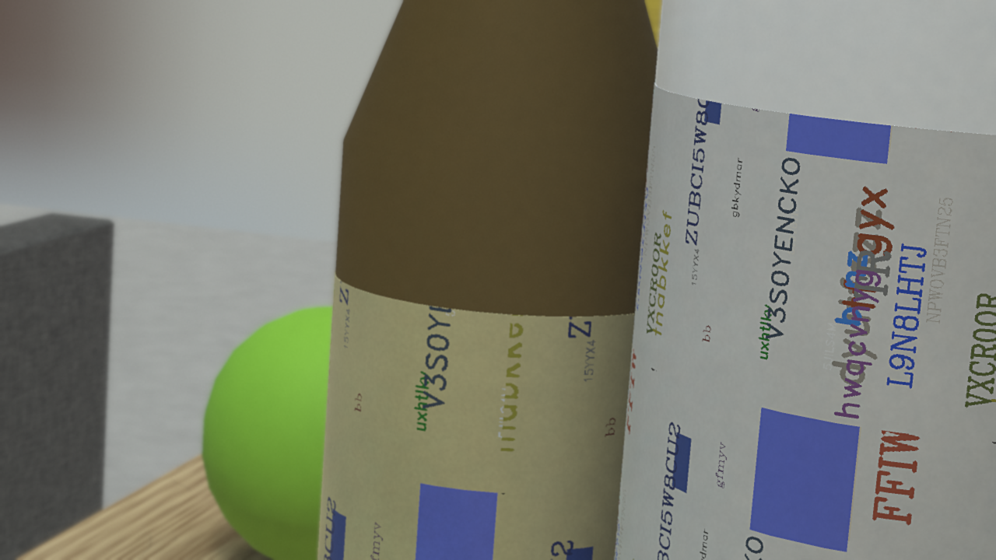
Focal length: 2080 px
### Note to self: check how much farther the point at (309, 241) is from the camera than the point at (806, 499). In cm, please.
Approximately 499.0 cm.

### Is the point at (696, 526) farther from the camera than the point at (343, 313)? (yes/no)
no

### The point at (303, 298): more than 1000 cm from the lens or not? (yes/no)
no

